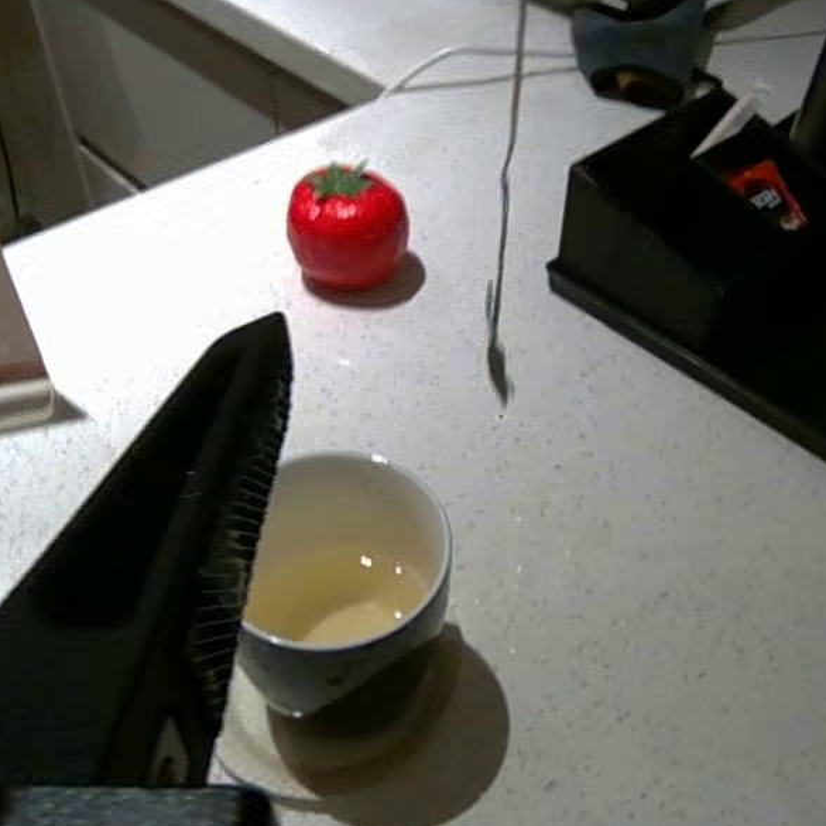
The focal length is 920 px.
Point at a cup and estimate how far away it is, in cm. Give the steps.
Location: (355, 545)
Endpoints: (322, 726), (376, 456)
Size in pixels = √((376 − 322)² + (726 − 456)²) = 275 px
Real size ≈ 10.9 cm
Depth = focal length × real size / size in pixels = 920 × 10.9 / 275 = 36.5 cm
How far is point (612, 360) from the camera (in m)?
0.56
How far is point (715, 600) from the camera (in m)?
0.45
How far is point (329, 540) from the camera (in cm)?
38.3
